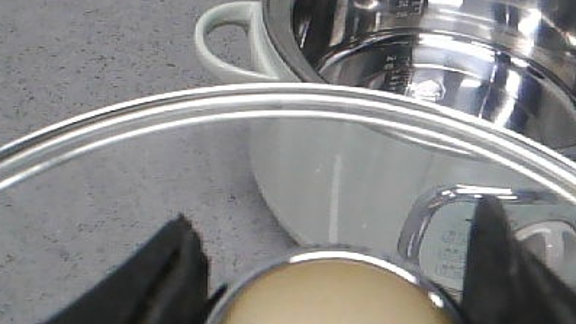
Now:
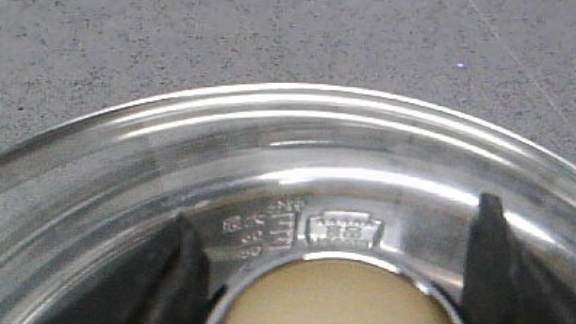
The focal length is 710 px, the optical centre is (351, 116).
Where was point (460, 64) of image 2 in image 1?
out of view
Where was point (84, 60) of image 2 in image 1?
out of view
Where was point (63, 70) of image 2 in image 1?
out of view
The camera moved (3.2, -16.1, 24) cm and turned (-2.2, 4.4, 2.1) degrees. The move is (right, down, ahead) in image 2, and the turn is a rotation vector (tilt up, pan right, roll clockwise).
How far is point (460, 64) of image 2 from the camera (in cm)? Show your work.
Match in image 1: out of view, so can't triangulate
Estimated depth ≈ 49.9 cm
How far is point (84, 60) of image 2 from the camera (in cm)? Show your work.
Match in image 1: out of view, so can't triangulate
Estimated depth ≈ 44.9 cm
